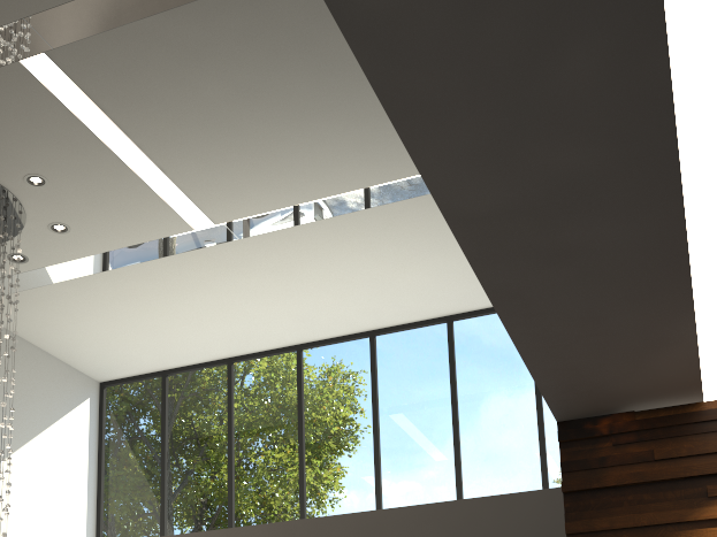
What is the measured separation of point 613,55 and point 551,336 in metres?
1.44

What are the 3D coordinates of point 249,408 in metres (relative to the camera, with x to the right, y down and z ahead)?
(-1.23, 1.54, 11.18)

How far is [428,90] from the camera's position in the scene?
2.39 metres

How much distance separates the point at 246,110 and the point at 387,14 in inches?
220

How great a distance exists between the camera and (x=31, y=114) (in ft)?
25.0

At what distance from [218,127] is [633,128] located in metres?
5.58

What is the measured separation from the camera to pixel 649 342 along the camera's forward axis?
12.0ft

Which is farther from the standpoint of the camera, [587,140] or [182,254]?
[182,254]

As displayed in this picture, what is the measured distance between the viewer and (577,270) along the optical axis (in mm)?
3164

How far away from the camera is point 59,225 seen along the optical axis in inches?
355

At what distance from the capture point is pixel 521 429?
995 cm

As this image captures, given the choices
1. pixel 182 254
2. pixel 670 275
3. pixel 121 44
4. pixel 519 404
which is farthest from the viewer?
pixel 519 404

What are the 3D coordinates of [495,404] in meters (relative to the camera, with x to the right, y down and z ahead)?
(1.40, 1.35, 10.17)

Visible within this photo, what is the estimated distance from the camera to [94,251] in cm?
932

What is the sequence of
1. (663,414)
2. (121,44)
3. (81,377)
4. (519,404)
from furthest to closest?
(81,377), (519,404), (121,44), (663,414)

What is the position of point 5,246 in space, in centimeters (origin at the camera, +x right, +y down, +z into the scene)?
(-293, -17, 855)

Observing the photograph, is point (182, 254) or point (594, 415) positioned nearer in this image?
point (594, 415)

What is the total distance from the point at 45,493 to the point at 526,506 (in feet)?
18.8

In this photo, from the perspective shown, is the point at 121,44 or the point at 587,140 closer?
the point at 587,140

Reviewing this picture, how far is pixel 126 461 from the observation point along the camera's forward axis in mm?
11475

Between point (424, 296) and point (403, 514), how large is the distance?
10.6 feet

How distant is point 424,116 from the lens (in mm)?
2475

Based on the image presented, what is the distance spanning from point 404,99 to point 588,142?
490 millimetres
